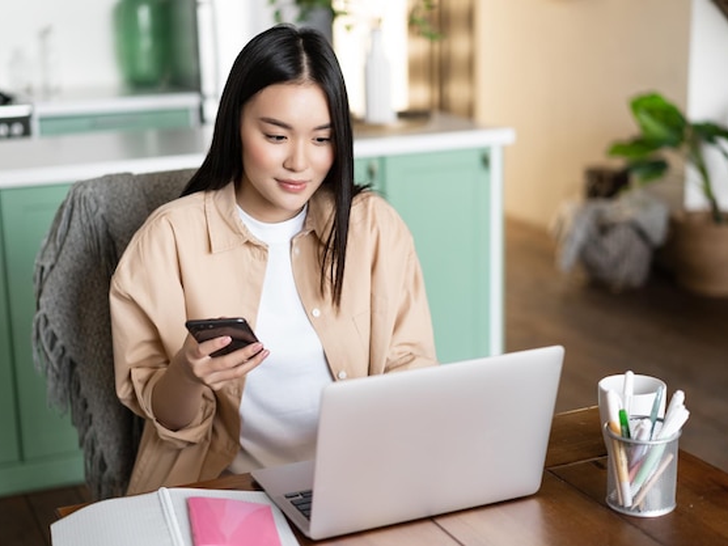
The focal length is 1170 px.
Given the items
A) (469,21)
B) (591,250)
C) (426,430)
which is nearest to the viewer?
(426,430)

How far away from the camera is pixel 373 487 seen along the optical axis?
4.47 ft

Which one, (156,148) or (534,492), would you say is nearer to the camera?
(534,492)

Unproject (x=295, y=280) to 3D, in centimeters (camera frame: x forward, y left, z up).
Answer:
(185, 11, -1)

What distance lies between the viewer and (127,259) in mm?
1778

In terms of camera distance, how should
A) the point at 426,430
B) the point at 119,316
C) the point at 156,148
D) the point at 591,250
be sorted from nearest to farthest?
the point at 426,430 < the point at 119,316 < the point at 156,148 < the point at 591,250

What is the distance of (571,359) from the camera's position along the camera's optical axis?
413 centimetres

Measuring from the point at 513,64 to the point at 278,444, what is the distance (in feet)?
15.9

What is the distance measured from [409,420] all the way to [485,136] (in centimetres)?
217

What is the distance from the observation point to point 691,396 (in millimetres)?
3735

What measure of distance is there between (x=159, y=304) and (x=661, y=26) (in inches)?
155

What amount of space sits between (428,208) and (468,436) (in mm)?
2062

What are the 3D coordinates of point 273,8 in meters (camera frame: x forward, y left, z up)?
(5.22, 0.41, 1.18)

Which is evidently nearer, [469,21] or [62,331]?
[62,331]

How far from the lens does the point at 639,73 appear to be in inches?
210

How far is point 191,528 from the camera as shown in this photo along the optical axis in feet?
4.43

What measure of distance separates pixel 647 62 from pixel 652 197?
61 centimetres

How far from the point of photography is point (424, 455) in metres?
1.37

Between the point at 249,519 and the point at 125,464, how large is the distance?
2.36ft

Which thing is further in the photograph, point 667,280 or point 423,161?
point 667,280

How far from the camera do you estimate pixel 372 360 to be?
6.31ft

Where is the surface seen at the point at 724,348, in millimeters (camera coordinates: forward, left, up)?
(4182, -1289, -271)

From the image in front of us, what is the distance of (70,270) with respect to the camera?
6.82ft
